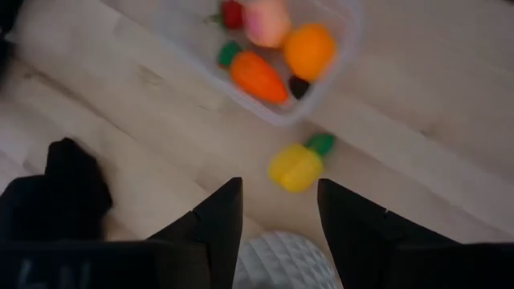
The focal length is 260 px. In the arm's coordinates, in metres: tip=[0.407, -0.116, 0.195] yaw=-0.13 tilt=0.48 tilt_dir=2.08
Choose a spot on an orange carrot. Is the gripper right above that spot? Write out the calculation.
Orange carrot: at (257, 76)
Spot straight below the gripper: (316, 170)
Gap right in the image ~ -0.058 m
Gap up in the image ~ 0.096 m
Image right, in the arm's axes = (cos(yaw), sin(yaw)) = (cos(-0.13), sin(-0.13)) = (0.992, -0.130)
Image up, in the arm's axes = (-sin(yaw), cos(yaw)) = (0.130, 0.992)
Move = gap right * image right + gap up * image up = -0.058 * (0.992, -0.130) + 0.096 * (0.130, 0.992) = (-0.045, 0.103) m
New position = tip + move = (0.407, -0.116) + (-0.045, 0.103) = (0.362, -0.013) m
Length of the move = sqrt((-0.045)**2 + 0.103**2) = 0.112 m
Lined up (within 0.02 m)? 0.112 >= 0.02, so no
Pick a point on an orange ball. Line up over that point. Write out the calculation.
Orange ball: at (309, 50)
Spot straight below the gripper: (316, 170)
Gap right in the image ~ -0.004 m
Gap up in the image ~ 0.113 m
Image right, in the arm's axes = (cos(yaw), sin(yaw)) = (cos(-0.13), sin(-0.13)) = (0.992, -0.130)
Image up, in the arm's axes = (-sin(yaw), cos(yaw)) = (0.130, 0.992)
Move = gap right * image right + gap up * image up = -0.004 * (0.992, -0.130) + 0.113 * (0.130, 0.992) = (0.011, 0.113) m
New position = tip + move = (0.407, -0.116) + (0.011, 0.113) = (0.418, -0.003) m
Length of the move = sqrt(0.011**2 + 0.113**2) = 0.114 m
Already lined up (within 0.02 m)? 0.114 >= 0.02, so no
